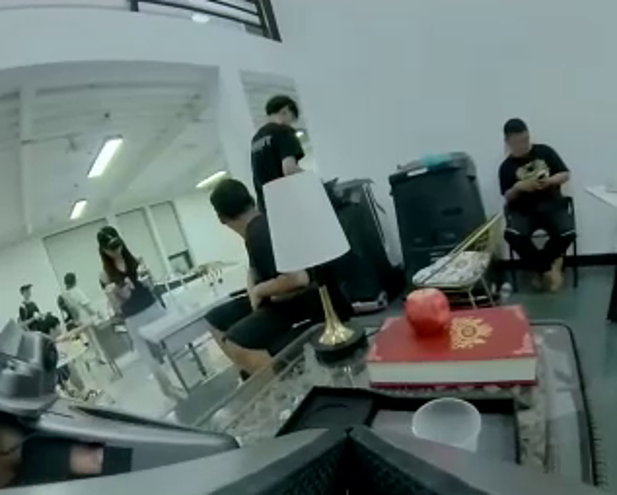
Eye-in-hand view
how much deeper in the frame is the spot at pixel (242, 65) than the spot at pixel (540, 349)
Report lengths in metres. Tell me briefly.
My estimate is 2.15 meters.
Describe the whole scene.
A table in the foreground holds several objects in a bright indoor room with white walls. Several people are sitting or standing around the room, with more tables and ceiling lights in the background. Large black cases stand near the wall.
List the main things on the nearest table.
Lamp, book, apple, tray, cup
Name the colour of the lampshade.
White
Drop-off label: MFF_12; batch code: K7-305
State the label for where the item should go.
The item should go to MFF_12.
